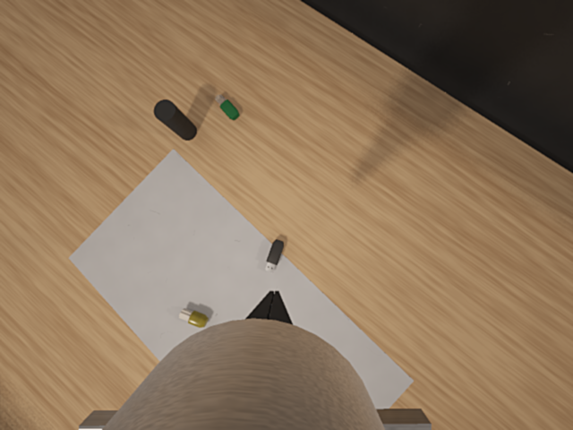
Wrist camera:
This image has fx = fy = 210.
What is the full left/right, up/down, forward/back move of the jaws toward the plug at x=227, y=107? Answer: Left 79 millimeters / up 223 millimeters / forward 158 millimeters.
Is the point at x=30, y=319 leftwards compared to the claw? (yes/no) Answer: Yes.
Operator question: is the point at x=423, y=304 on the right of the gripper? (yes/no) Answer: Yes.
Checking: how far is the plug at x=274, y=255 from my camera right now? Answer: About 297 millimeters.
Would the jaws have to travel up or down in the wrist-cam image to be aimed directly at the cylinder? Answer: Up.
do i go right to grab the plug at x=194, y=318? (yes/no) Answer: No.
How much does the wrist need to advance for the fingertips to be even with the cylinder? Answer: About 116 millimeters.
